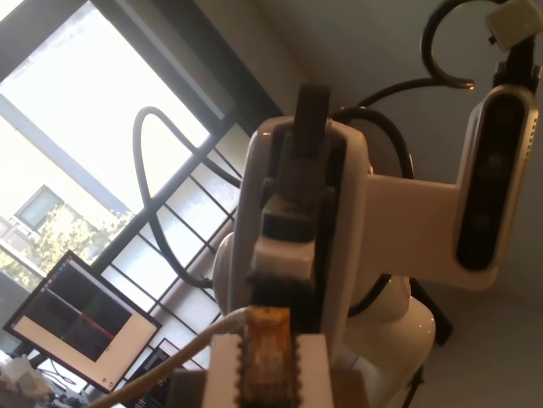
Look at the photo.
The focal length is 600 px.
Measured from the camera, the point at (331, 70) is 269 centimetres away.
Measured from the camera, the point at (174, 0) is 266 centimetres away.
Measured from the camera, the point at (4, 241) is 265 centimetres away.
Measured from the camera, the point at (60, 54) is 270 centimetres away.
Measured from the camera, the point at (68, 306) is 188 centimetres away.
Measured from the camera, the point at (411, 4) is 206 centimetres away.
From the viewpoint of this photo, the point at (127, 353) is 202 centimetres away.
distance from the point at (174, 0) to the point at (331, 70) is roughly 75 centimetres
